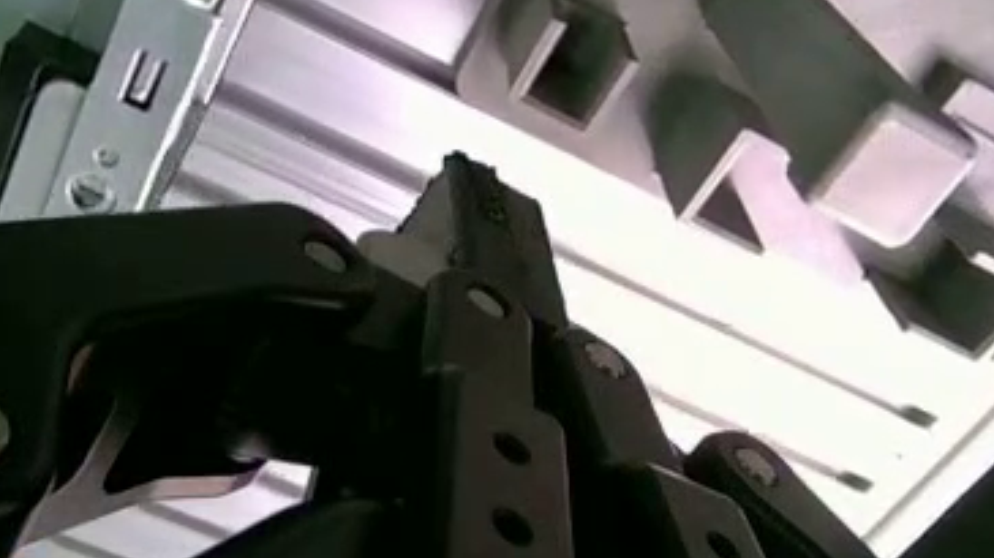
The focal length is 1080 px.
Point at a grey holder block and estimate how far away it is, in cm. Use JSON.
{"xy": [880, 159], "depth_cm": 22.6}
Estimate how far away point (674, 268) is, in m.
0.408
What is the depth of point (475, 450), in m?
0.094
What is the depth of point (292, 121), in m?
0.383
